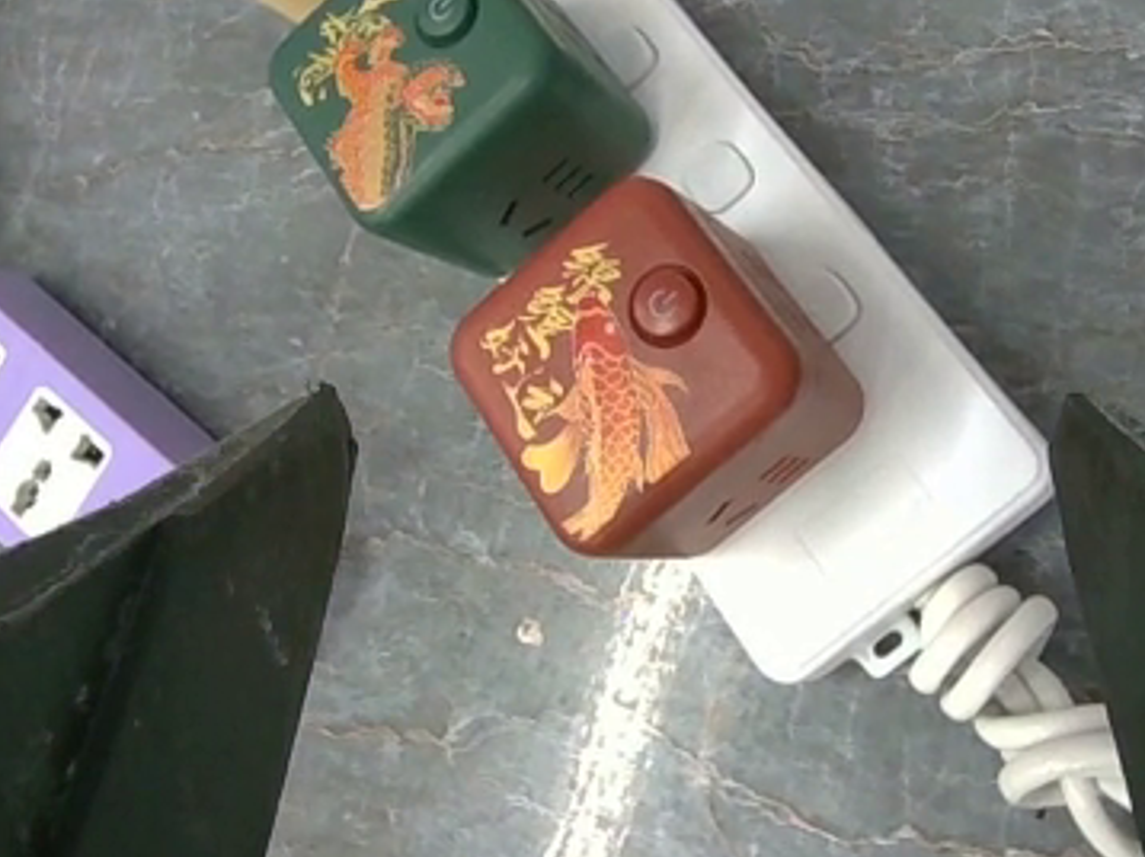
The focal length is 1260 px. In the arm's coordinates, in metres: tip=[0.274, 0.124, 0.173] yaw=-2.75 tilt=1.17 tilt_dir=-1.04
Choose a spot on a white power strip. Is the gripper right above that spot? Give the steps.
White power strip: pixel (938, 474)
Where the gripper would land: (905, 509)
Error right in the picture ≈ 0.007 m
Error up in the picture ≈ 0.007 m
Picture right, in the arm's axes = (cos(yaw), sin(yaw)) = (cos(-2.75), sin(-2.75)) = (-0.924, -0.382)
Picture up, in the arm's axes = (-sin(yaw), cos(yaw)) = (0.382, -0.924)
Move = error right × picture right + error up × picture up = 0.007 × (-0.924, -0.382) + 0.007 × (0.382, -0.924) = (-0.004, -0.009) m
New position = tip + move = (0.274, 0.124) + (-0.004, -0.009) = (0.270, 0.115) m
Distance to move = √((-0.004)² + (-0.009)²) = 0.010 m
Lined up (within 0.02 m)? 0.010 < 0.02, so yes
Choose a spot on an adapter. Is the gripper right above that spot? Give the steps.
Adapter: pixel (7, 398)
Where the gripper would land: (905, 509)
Error right in the picture ≈ -0.251 m
Error up in the picture ≈ 0.039 m
Picture right, in the arm's axes = (cos(yaw), sin(yaw)) = (cos(-2.75), sin(-2.75)) = (-0.924, -0.382)
Picture up, in the arm's axes = (-sin(yaw), cos(yaw)) = (0.382, -0.924)
Move = error right × picture right + error up × picture up = -0.251 × (-0.924, -0.382) + 0.039 × (0.382, -0.924) = (0.247, 0.060) m
New position = tip + move = (0.274, 0.124) + (0.247, 0.060) = (0.521, 0.184) m
Distance to move = √(0.247² + 0.060²) = 0.254 m
Lined up (within 0.02 m)? 0.254 ≥ 0.02, so no
